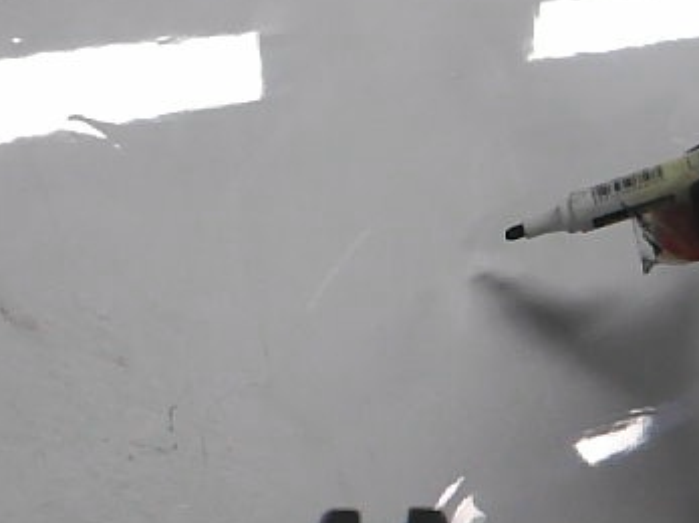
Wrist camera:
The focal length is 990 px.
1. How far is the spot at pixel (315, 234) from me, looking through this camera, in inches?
Close to 12.7 in.
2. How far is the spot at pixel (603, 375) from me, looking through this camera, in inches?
Close to 14.5 in.
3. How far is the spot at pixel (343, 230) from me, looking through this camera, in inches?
Close to 13.0 in.
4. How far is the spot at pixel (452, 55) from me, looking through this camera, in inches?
Close to 14.8 in.
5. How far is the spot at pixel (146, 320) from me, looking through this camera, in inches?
Close to 11.3 in.
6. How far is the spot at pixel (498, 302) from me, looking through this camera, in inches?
Close to 13.9 in.
